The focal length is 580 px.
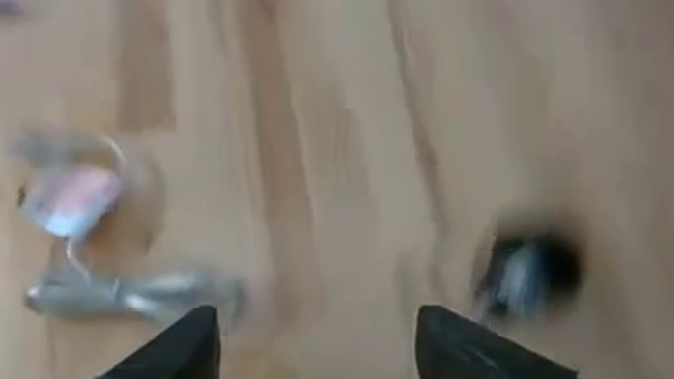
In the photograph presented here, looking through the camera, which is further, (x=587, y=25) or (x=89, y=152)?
(x=587, y=25)

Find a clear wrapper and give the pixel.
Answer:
(80, 193)

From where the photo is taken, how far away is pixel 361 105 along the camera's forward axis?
0.46 meters

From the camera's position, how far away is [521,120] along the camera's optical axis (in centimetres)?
45.5

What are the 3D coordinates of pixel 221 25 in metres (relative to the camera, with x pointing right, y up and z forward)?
(-0.100, 0.140, 0.497)

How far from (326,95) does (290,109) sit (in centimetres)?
3.1

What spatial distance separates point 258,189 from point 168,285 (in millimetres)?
94

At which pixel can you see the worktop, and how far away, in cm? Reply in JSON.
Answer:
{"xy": [288, 70], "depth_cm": 47.3}

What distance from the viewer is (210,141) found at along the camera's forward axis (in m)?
0.43

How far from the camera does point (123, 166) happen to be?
0.42 meters

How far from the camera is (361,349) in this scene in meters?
0.36

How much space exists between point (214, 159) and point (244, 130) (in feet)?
0.11

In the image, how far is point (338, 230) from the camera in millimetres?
399

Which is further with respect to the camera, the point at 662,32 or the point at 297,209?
the point at 662,32

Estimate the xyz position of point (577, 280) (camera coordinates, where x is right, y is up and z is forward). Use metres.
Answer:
(0.154, -0.059, 0.387)

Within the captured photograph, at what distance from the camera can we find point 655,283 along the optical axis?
0.39 m

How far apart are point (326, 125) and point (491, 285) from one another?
0.17 meters

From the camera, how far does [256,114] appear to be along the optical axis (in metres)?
0.45
